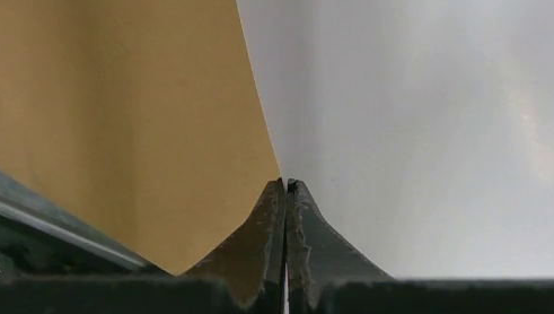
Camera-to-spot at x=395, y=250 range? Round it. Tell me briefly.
About 25 centimetres from the camera.
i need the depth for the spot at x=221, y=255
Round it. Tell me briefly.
Maybe 9 centimetres.
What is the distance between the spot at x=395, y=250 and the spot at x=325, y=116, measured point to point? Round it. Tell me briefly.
Around 8 centimetres, point to point.
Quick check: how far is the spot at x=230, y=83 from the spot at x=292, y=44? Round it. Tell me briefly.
approx 4 centimetres
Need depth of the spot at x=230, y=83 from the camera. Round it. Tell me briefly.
26 centimetres from the camera.
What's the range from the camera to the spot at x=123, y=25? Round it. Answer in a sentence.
It's 27 centimetres away.
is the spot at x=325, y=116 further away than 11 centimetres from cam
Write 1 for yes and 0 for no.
1
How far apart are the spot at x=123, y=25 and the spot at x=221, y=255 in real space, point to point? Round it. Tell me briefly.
Around 22 centimetres, point to point.
